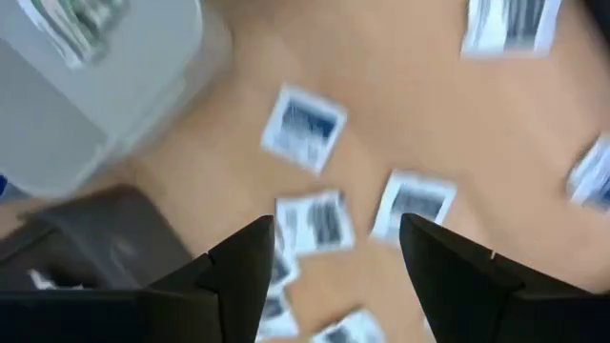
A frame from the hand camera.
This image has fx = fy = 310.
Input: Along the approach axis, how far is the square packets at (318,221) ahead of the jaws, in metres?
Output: Approximately 0.114 m.
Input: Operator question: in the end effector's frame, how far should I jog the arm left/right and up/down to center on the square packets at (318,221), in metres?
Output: 0.001 m to the left and 0.063 m down.
